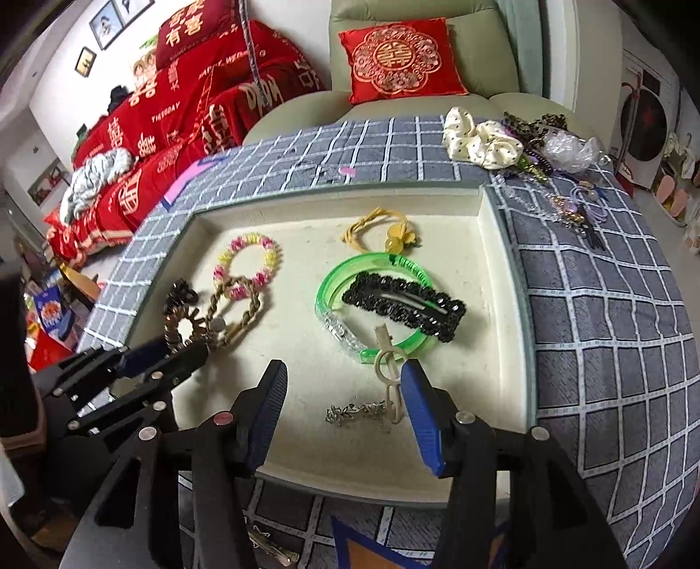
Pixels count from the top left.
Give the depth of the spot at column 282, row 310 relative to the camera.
Roughly 7.6 inches
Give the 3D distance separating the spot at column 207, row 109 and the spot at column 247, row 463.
Roughly 40.2 inches
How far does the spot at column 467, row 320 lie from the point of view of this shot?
Roughly 6.2 inches
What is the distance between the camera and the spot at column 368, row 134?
Roughly 12.9 inches
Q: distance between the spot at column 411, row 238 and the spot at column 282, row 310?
Roughly 4.3 inches
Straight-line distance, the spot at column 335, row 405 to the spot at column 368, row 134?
Roughly 13.7 inches
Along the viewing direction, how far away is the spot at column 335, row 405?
Roughly 5.8 inches
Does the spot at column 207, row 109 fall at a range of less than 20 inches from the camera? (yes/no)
No
